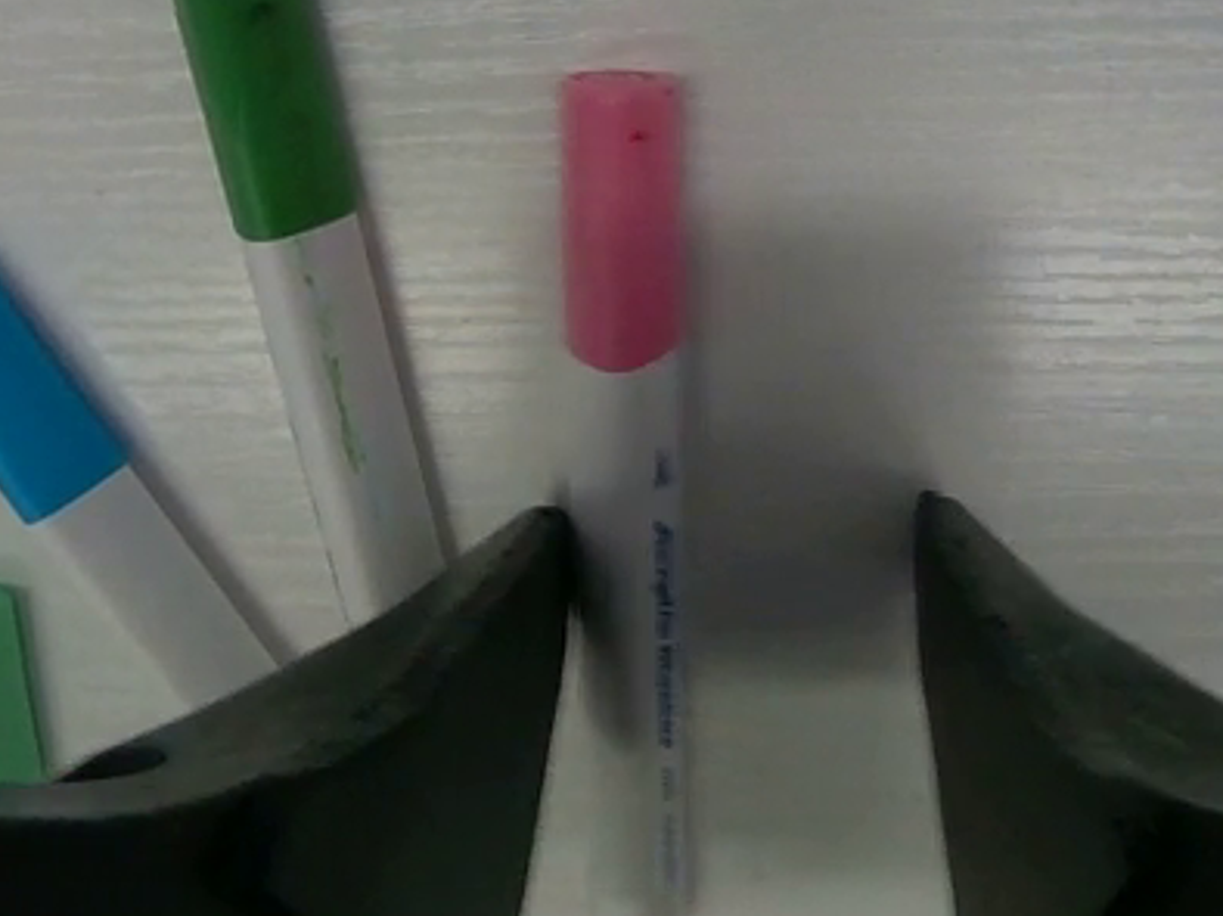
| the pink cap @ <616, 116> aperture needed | 0.012 metres |
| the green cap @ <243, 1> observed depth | 0.122 metres |
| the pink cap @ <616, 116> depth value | 0.127 metres |
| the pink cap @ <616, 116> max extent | 0.032 metres |
